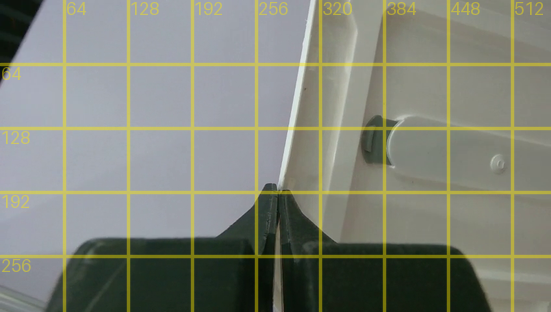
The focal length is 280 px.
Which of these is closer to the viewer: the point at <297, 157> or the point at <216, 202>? the point at <297, 157>
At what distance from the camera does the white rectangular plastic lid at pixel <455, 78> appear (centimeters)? approximately 16.7 centimetres
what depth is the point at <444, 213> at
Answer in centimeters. approximately 17.3 centimetres
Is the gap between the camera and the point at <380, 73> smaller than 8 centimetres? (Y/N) N
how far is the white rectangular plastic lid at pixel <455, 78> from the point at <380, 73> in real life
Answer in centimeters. approximately 4.8 centimetres
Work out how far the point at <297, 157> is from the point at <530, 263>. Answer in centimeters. approximately 17.7 centimetres
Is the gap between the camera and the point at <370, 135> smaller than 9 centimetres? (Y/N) N
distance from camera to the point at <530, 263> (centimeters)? approximately 18.7 centimetres
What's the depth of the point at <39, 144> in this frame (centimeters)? approximately 44.5 centimetres
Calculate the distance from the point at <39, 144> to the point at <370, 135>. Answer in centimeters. approximately 52.2 centimetres
